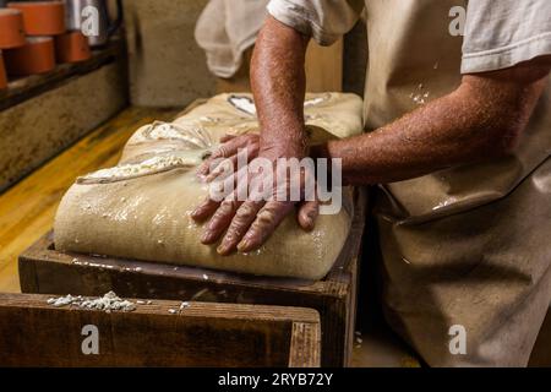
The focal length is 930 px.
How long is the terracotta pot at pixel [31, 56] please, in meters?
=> 0.11
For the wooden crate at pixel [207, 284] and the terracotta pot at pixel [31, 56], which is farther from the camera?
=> terracotta pot
